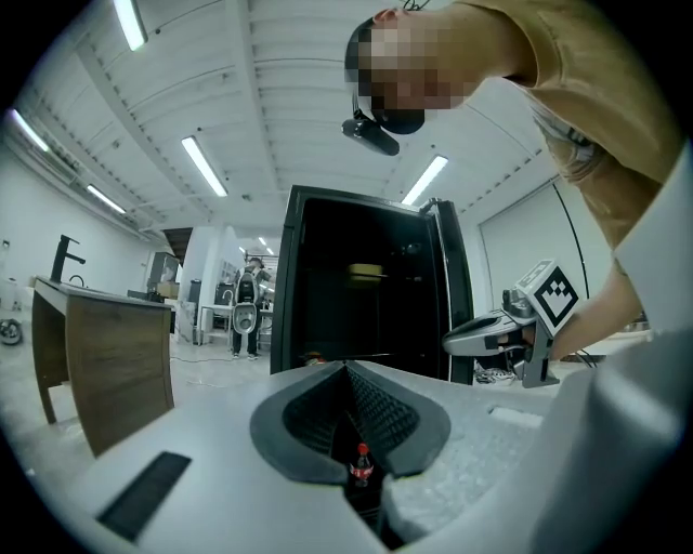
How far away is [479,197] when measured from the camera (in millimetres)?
2549

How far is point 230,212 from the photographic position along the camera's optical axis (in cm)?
282.1

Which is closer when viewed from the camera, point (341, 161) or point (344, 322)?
point (344, 322)

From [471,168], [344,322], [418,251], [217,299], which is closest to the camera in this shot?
[418,251]

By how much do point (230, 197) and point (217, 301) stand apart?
1.928 metres

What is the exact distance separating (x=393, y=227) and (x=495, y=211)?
3727 mm

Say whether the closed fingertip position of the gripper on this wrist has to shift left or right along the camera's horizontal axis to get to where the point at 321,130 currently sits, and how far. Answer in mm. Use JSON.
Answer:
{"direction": "left", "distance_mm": 326}

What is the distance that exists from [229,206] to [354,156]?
8.272 ft

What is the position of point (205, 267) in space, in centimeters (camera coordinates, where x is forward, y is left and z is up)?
(254.8, 274.0, 19.4)

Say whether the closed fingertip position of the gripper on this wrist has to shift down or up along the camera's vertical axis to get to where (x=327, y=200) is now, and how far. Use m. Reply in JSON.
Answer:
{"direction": "up", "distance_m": 0.222}

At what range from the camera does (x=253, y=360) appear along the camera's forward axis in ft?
6.248

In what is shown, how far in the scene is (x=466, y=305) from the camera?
0.301 meters

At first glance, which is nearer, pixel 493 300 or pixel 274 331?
pixel 274 331

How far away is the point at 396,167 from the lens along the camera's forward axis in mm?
2061

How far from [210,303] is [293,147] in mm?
2919

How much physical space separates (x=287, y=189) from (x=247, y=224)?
1417 mm

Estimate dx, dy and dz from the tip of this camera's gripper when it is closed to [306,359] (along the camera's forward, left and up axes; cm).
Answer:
(21.0, 9.5, -12.1)

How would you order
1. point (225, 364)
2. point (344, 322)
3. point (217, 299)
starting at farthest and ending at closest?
point (217, 299), point (225, 364), point (344, 322)

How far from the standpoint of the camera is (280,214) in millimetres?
3095

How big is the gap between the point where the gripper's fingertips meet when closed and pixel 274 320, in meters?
0.214

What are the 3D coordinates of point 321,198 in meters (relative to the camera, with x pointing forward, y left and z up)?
(0.331, 0.059, 0.172)

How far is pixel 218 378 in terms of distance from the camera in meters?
1.179

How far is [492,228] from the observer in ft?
9.072

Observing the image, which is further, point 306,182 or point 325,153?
point 306,182

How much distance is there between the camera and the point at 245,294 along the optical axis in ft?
6.613

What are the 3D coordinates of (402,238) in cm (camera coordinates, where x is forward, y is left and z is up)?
(43.7, -15.1, 11.0)

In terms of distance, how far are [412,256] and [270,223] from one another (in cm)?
360.4
